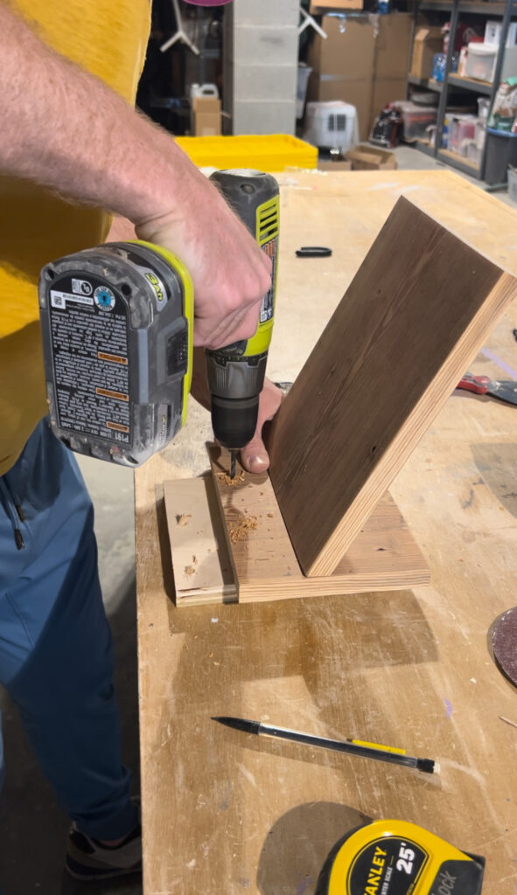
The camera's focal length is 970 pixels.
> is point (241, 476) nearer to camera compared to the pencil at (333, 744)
no
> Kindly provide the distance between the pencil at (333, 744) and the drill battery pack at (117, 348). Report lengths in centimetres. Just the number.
25.8
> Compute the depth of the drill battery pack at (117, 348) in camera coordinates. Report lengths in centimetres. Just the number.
53.6
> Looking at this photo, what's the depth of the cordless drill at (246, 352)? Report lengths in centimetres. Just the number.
69.4
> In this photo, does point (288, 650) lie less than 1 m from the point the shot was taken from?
yes
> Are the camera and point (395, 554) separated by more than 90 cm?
no
